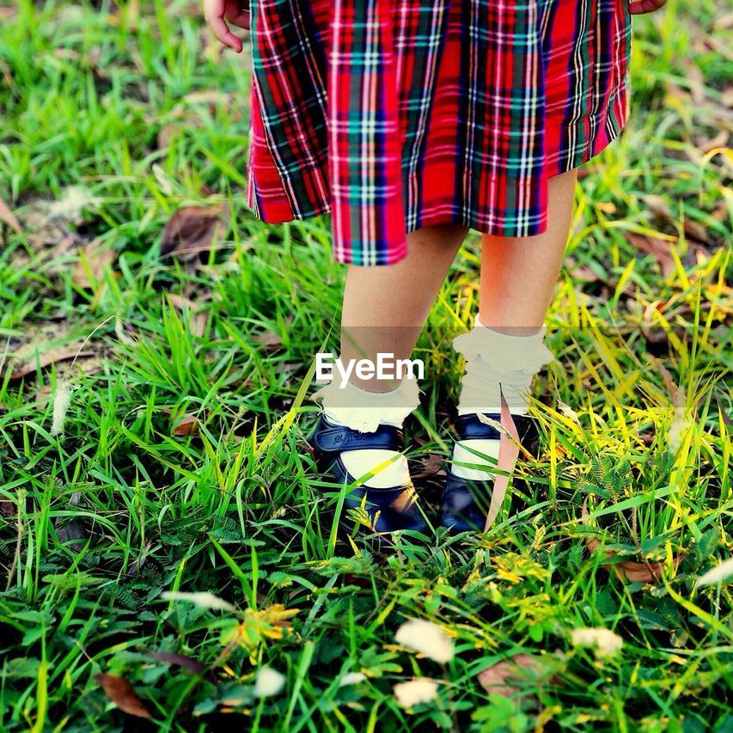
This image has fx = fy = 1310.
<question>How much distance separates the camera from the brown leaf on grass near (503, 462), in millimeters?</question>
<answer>~1151 millimeters</answer>
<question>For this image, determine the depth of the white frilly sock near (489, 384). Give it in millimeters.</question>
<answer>~1205 millimeters</answer>
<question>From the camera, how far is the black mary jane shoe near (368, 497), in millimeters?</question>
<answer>~1147 millimeters</answer>
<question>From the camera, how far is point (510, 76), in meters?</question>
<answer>~0.986 meters</answer>
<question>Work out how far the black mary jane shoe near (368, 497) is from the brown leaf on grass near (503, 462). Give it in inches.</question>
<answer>~4.8 inches</answer>
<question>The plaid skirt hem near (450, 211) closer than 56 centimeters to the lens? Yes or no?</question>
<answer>no</answer>
